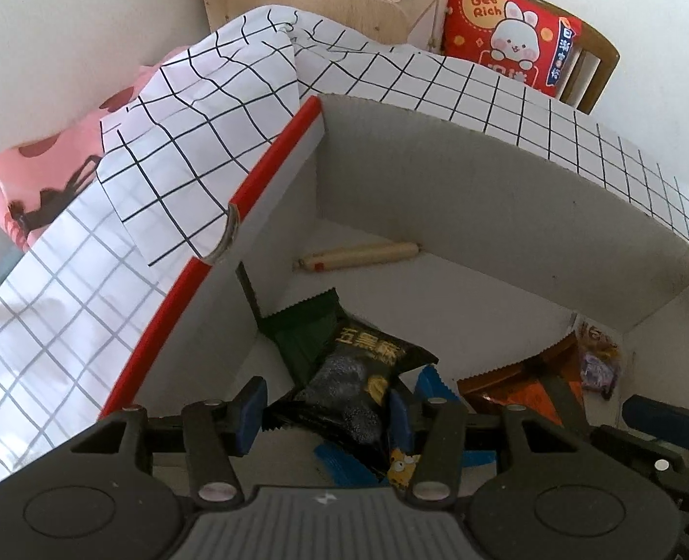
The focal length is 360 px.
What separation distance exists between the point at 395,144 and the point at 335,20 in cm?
37.0

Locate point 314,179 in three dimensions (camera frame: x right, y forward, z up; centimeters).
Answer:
(-1.9, 22.9, 6.5)

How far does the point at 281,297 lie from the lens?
0.236 metres

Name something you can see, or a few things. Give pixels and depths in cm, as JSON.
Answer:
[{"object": "purple packet", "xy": [599, 367], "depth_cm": 21.3}, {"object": "sausage stick", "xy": [358, 255], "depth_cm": 24.9}, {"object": "dark green packet", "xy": [305, 328], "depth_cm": 21.6}, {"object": "black snack packet", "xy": [358, 382], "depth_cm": 13.0}, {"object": "orange foil packet", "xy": [519, 387], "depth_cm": 18.0}, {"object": "blue packet", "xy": [431, 387], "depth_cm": 19.1}]

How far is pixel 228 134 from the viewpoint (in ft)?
0.996

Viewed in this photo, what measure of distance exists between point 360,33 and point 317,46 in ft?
0.324

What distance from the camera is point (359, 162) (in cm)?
21.8

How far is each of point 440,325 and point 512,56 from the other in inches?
32.70

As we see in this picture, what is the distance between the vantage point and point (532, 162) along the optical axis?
17.3 centimetres

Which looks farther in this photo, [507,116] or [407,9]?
[407,9]

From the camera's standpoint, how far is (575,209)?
180 millimetres

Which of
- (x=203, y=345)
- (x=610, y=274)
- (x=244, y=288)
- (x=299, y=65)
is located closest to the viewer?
(x=203, y=345)

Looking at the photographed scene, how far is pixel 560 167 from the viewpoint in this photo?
16.7 cm

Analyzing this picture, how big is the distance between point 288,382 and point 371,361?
0.093 metres

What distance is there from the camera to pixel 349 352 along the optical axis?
137 mm

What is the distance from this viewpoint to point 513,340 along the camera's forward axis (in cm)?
23.0

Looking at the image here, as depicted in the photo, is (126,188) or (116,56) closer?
(126,188)

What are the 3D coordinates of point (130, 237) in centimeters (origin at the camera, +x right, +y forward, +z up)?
(-16.9, 25.2, 3.5)
